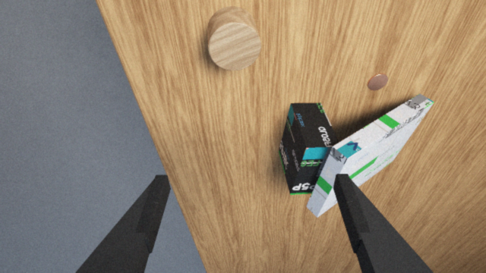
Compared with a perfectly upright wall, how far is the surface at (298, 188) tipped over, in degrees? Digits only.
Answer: 90
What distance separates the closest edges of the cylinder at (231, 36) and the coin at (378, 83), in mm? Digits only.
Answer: 122
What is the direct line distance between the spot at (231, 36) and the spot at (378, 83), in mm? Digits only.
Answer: 160
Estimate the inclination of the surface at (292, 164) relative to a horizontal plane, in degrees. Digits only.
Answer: 90
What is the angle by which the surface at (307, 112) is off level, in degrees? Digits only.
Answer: 90
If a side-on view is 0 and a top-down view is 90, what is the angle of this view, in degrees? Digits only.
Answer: 43
